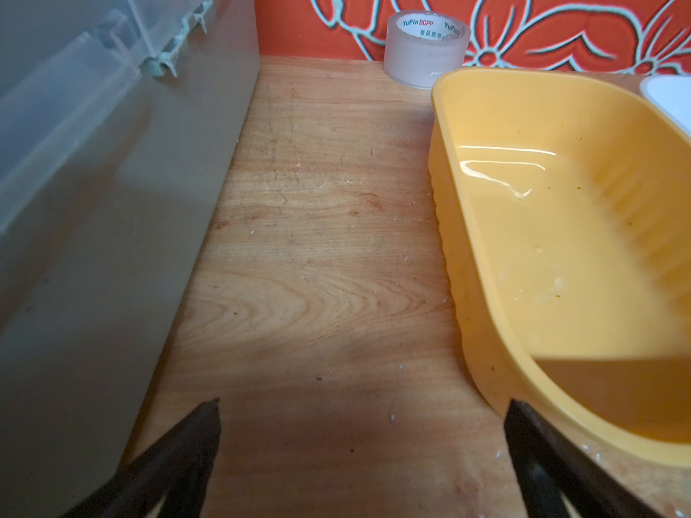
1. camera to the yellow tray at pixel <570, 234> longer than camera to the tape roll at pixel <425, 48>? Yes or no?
No.
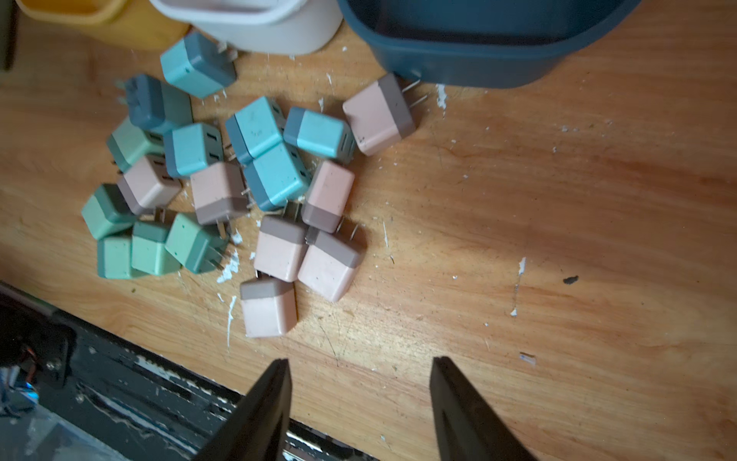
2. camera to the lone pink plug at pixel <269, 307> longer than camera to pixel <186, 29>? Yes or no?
No.
